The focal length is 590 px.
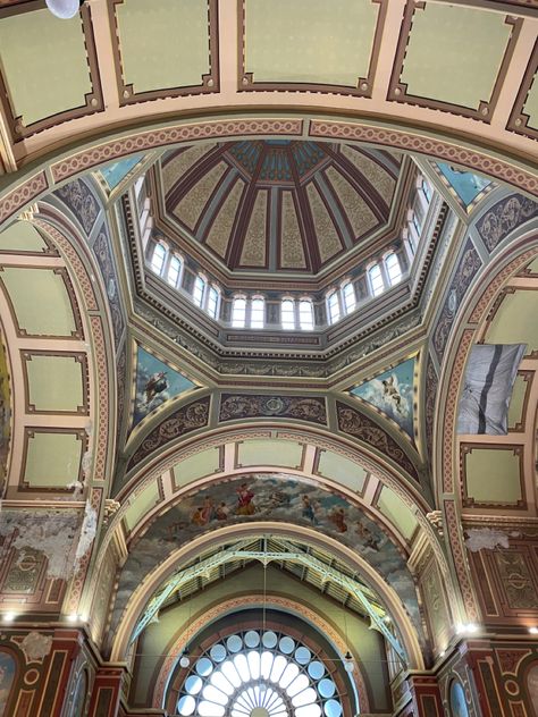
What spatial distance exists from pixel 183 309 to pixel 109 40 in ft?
31.0

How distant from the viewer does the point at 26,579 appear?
1336 centimetres

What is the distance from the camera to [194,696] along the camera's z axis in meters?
22.0

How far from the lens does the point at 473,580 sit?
1431 centimetres

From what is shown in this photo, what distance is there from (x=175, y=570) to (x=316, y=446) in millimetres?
5592

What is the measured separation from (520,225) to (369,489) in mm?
8911

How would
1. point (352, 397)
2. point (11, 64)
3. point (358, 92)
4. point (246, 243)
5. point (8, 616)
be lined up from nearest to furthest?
1. point (11, 64)
2. point (358, 92)
3. point (8, 616)
4. point (352, 397)
5. point (246, 243)

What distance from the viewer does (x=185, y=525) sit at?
17688mm

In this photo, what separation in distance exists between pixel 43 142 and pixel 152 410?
928 cm

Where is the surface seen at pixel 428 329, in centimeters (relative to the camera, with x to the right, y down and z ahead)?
(410, -74, 1502)

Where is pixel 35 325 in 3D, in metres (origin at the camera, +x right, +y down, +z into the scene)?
(-5.22, -0.75, 13.09)

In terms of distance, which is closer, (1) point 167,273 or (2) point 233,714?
(1) point 167,273

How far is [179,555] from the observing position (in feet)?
56.5

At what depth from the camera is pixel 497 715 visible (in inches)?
484

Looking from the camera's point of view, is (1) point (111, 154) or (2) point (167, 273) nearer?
(1) point (111, 154)

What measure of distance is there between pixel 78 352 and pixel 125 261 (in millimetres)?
2410

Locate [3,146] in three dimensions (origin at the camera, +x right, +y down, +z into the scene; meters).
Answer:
(-3.05, -2.44, 6.74)

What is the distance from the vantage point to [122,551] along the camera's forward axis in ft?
54.0

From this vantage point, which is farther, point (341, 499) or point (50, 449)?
point (341, 499)

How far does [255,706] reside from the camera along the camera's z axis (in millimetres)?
21844

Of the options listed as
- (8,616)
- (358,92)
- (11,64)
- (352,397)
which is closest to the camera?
(11,64)

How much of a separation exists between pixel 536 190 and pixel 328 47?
3341 millimetres

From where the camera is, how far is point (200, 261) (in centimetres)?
1844
